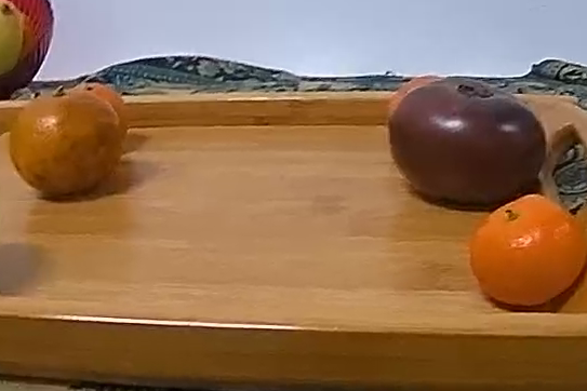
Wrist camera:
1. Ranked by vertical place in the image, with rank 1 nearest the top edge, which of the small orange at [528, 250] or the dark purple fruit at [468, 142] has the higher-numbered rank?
The small orange
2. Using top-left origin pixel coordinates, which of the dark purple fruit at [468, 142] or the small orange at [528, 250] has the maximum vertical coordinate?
The small orange
